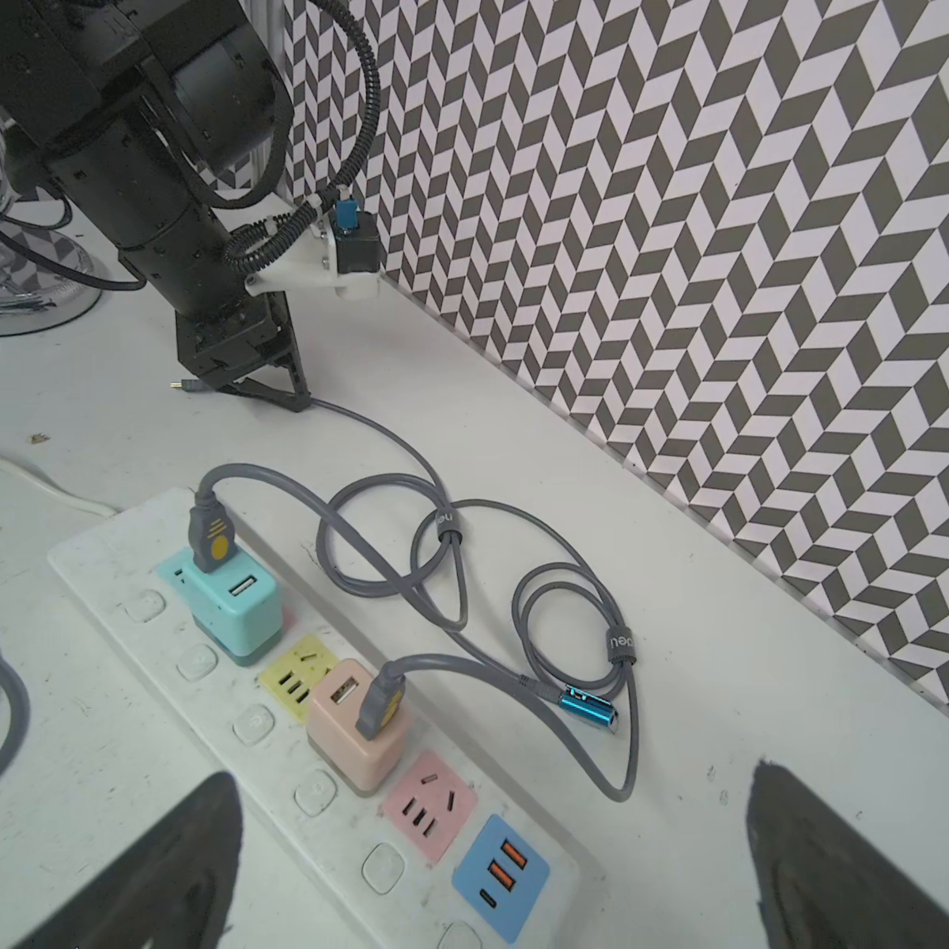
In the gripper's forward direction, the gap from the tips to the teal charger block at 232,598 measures thirteen centimetres.
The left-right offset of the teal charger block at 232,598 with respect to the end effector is eleven centimetres to the left.
